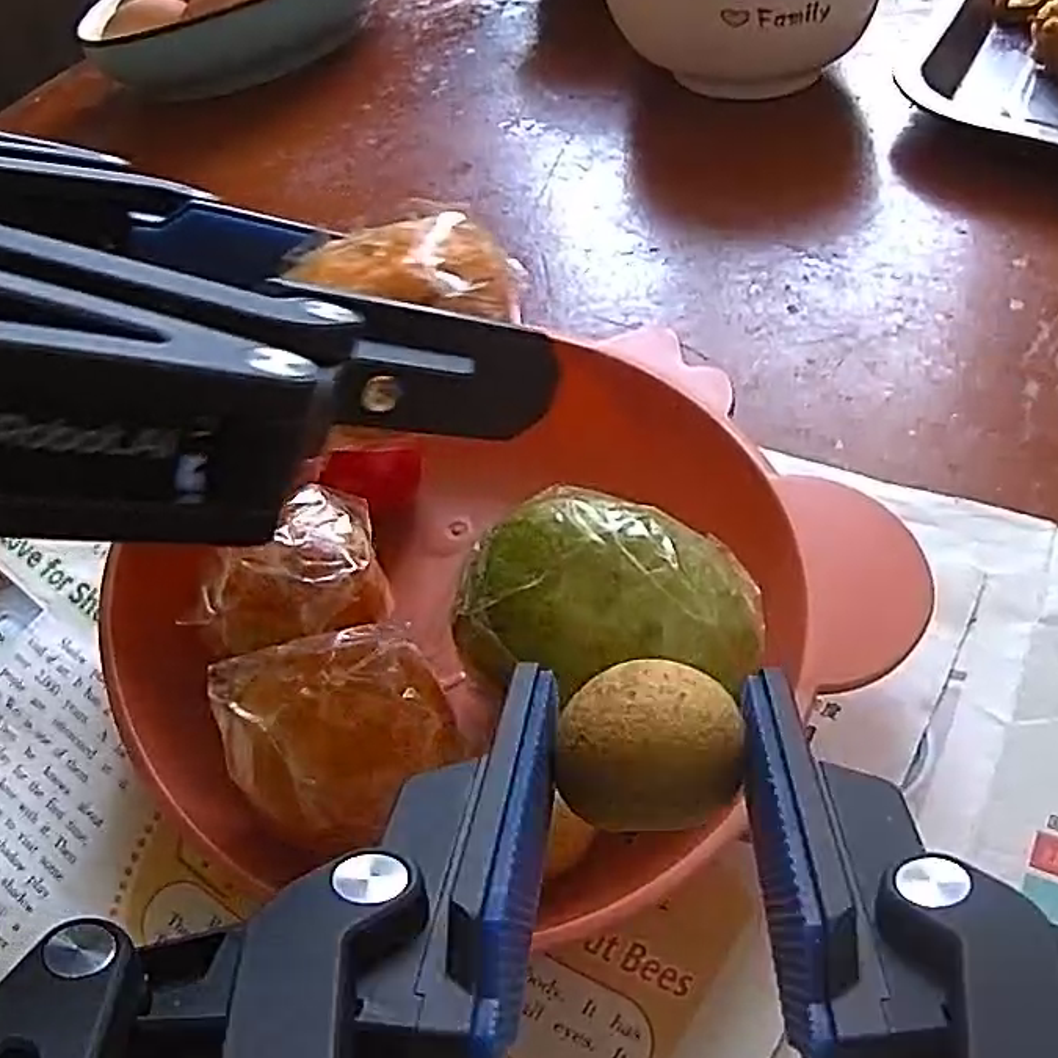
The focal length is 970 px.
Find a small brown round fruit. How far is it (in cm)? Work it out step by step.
Position in the image: (652, 746)
Opposite edges: (649, 659), (649, 833)
Size in the image = 833 − 659 = 174 px
Real size ≈ 2.1 cm
Distance = focal length × real size / size in the image = 970 × 2.1 / 174 = 11.7 cm
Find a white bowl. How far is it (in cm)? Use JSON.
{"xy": [739, 10], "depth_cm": 30.3}
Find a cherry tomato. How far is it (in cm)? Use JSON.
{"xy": [370, 472], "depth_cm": 20.7}
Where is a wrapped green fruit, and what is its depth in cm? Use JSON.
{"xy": [605, 590], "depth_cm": 15.6}
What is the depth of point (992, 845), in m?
0.15
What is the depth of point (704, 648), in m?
0.16
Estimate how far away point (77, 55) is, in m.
0.77
